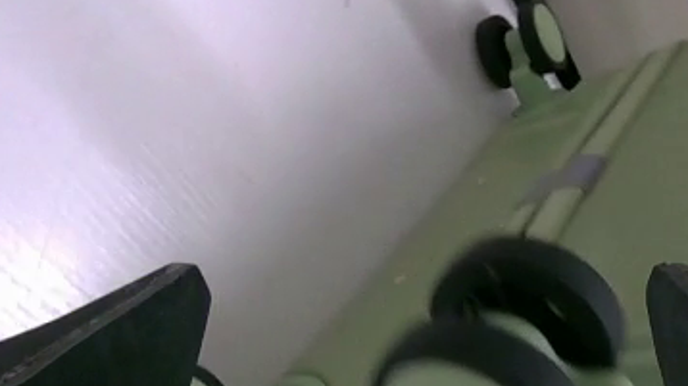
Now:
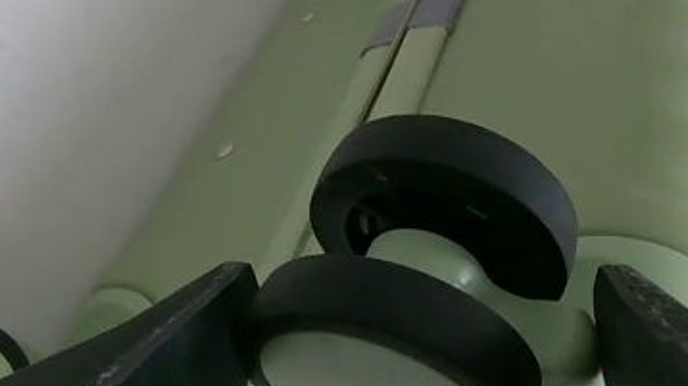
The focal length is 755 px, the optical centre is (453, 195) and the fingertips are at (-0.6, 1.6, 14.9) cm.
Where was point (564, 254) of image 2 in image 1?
[611, 341]
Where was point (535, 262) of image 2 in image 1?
[589, 345]
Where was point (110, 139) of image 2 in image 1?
[315, 259]
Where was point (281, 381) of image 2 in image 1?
out of view
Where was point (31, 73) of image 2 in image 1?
[267, 202]
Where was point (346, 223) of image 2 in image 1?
[457, 304]
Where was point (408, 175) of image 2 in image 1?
[508, 271]
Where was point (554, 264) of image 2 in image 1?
[603, 347]
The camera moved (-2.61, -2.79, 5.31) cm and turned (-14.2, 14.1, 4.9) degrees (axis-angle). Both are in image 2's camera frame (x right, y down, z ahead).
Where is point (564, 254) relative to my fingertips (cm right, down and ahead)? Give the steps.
Match in image 1: (611, 341)
Lens distortion: small
With the camera's turn undone = (611, 341) rotated by (14.2, -14.1, -4.9) degrees = (425, 145)
Disparity in x = 425 − 564 = -139 px
Pixels from centre = 425 − 453 = -28 px
Depth = (focal length × move right − pixels from centre × move ahead) ÷ disparity = (755 × (-2.61) − (-28) × 5.31) ÷ (-139) = (-1970.55 − (-148.68)) ÷ (-139) = -1821.87 ÷ (-139) = 13.1 cm
Right of the camera = (x − centre x) × depth ÷ focal length = (564 − 453) × 13.1 ÷ 755 = 1.9 cm
Down from the camera = (y − centre y) × depth ÷ focal length = (254 − 195) × 13.1 ÷ 755 = 1.0 cm
From the fingertips = (right, down, depth) − fingertips = (1.9, 1.0, 13.1) − (-0.6, 1.6, 14.9) = (2.5, -0.6, -1.8) cm
Is that point where the fingertips would close? maybe
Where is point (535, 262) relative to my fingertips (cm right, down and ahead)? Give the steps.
Match in image 1: (589, 345)
Lens distortion: small
With the camera's turn undone = (589, 345) rotated by (14.2, -14.1, -4.9) degrees = (404, 151)
Disparity in x = 404 − 535 = -131 px
Pixels from centre = 404 − 453 = -49 px
Depth = (focal length × move right − pixels from centre × move ahead) ÷ disparity = (755 × (-2.61) − (-49) × 5.31) ÷ (-131) = (-1970.55 − (-260.19)) ÷ (-131) = -1710.36 ÷ (-131) = 13.1 cm
Right of the camera = (x − centre x) × depth ÷ focal length = (535 − 453) × 13.1 ÷ 755 = 1.4 cm
Down from the camera = (y − centre y) × depth ÷ focal length = (262 − 195) × 13.1 ÷ 755 = 1.2 cm
From the fingertips = (right, down, depth) − fingertips = (1.4, 1.2, 13.1) − (-0.6, 1.6, 14.9) = (2.0, -0.4, -1.8) cm
Is that point where the fingertips would close? maybe
